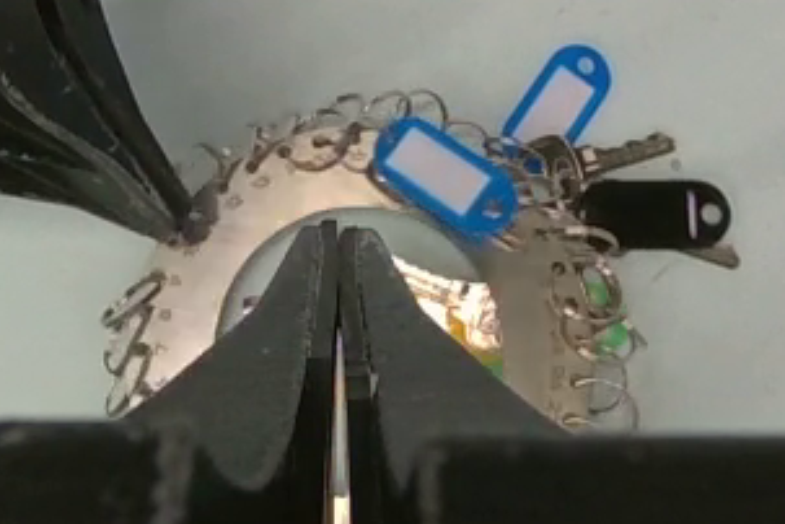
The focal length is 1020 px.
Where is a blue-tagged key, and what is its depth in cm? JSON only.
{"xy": [431, 167], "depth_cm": 31.4}
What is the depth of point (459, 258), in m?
0.322
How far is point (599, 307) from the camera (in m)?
0.315
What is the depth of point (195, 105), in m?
0.342
